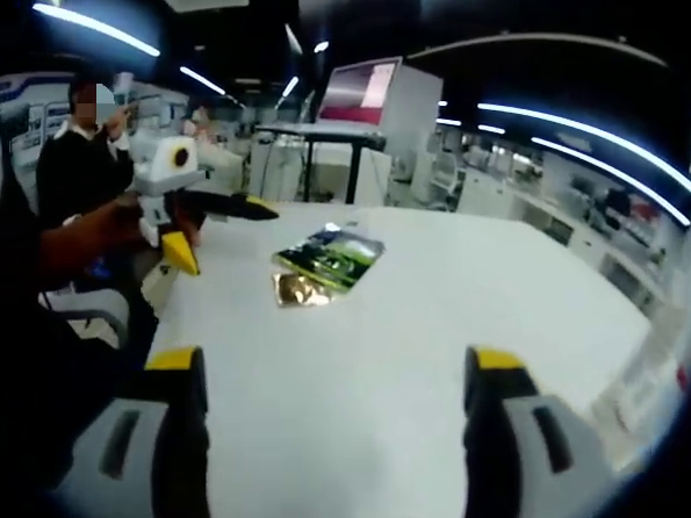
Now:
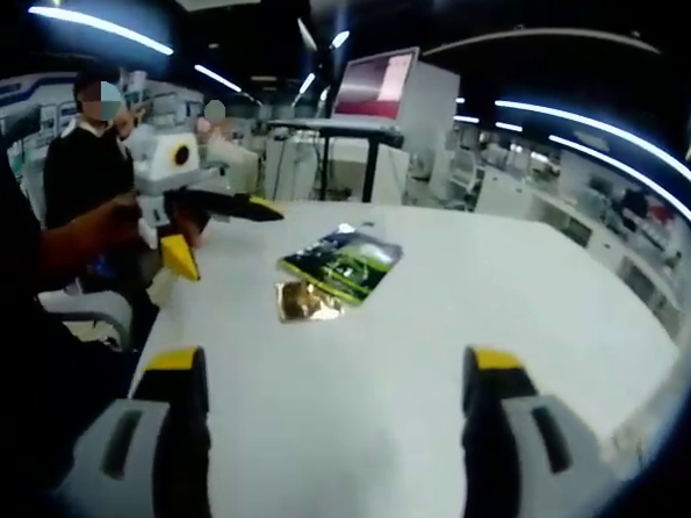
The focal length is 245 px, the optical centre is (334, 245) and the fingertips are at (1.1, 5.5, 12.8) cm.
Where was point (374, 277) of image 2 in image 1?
[359, 269]
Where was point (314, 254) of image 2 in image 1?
[304, 250]
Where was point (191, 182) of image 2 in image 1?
[189, 184]
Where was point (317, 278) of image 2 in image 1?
[308, 270]
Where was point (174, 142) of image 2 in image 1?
[174, 144]
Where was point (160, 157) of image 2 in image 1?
[161, 159]
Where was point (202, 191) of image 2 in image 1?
[200, 191]
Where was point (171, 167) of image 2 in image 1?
[171, 169]
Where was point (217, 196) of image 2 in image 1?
[215, 197]
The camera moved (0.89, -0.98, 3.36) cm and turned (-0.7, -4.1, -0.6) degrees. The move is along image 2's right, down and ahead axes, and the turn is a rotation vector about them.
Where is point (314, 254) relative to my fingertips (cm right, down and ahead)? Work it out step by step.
Match in image 1: (304, 250)
Lens distortion: small
With the camera's turn undone = (304, 250) rotated by (0.7, 4.1, 0.6) degrees = (322, 247)
Parallax in x = 322 - 314 = 8 px, too small to triangulate
Depth by eye: about 32.4 cm
Right of the camera = (x - centre x) * depth / focal length = (314 - 334) * 32.4 / 245 = -2.6 cm
Down from the camera = (y - centre y) * depth / focal length = (254 - 245) * 32.4 / 245 = 1.2 cm
From the fingertips = (right, down, depth) - fingertips = (-2.6, 1.2, 32.4) - (1.1, 5.5, 12.8) = (-3.7, -4.3, 19.6) cm
Is that point where the fingertips would close? no
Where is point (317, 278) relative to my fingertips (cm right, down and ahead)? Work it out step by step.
Match in image 1: (308, 270)
Lens distortion: small
With the camera's turn undone = (308, 270) rotated by (0.7, 4.1, 0.6) degrees = (325, 267)
Parallax in y = 267 - 278 = -11 px
Pixels from centre = 267 - 245 = 22 px
Depth = (focal length * move down - pixels from centre * move ahead) / parallax = (245 * (-0.98) - 22 * 3.36) / (-11) = (-240.1 - 73.92) / (-11) = -314.02 / (-11) = 28.5 cm
Right of the camera = (x - centre x) * depth / focal length = (317 - 334) * 28.5 / 245 = -2.0 cm
Down from the camera = (y - centre y) * depth / focal length = (278 - 245) * 28.5 / 245 = 3.8 cm
From the fingertips = (right, down, depth) - fingertips = (-2.0, 3.8, 28.5) - (1.1, 5.5, 12.8) = (-3.1, -1.7, 15.7) cm
Is that point where the fingertips would close? no
